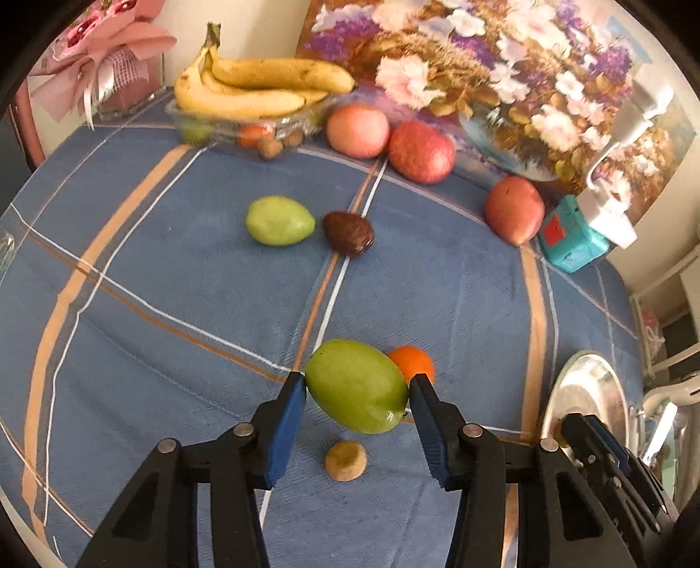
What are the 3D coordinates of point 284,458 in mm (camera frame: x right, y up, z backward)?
(-23, -51, -77)

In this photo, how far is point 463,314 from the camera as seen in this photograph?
0.712 ft

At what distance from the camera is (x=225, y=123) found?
20.1cm

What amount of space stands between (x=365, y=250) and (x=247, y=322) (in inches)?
4.08

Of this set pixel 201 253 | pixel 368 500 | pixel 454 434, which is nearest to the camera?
pixel 454 434

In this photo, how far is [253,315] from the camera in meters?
0.176

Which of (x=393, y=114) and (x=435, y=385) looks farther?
(x=393, y=114)

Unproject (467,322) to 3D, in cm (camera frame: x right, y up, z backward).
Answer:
(9.6, -1.3, -21.5)

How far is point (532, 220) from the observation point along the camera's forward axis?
0.240 metres

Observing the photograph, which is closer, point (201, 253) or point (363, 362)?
point (363, 362)

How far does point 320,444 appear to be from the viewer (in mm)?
153

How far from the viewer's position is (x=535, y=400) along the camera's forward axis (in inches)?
7.93

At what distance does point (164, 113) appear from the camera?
0.255m

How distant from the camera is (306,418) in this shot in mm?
158

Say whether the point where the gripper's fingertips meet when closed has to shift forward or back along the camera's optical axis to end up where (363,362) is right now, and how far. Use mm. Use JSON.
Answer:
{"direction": "back", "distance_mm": 19}

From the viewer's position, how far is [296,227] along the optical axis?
0.189 m

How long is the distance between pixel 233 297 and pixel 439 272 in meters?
0.171

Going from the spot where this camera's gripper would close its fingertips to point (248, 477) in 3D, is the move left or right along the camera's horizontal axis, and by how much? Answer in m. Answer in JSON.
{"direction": "left", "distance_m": 0.029}

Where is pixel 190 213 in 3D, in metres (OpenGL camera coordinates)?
(-0.145, 0.083, -0.196)

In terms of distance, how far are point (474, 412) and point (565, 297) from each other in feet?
0.717

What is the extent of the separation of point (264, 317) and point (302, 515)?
0.137m

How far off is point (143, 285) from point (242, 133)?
17.6 centimetres

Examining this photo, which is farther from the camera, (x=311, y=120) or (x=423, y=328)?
(x=311, y=120)

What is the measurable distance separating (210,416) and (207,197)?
0.187 m

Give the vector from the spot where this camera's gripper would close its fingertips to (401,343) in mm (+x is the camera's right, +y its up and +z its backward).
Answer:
(35, 8, -64)

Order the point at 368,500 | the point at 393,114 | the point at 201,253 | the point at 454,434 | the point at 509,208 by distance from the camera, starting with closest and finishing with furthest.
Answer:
the point at 454,434
the point at 368,500
the point at 201,253
the point at 509,208
the point at 393,114

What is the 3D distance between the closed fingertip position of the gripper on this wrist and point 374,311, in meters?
0.078
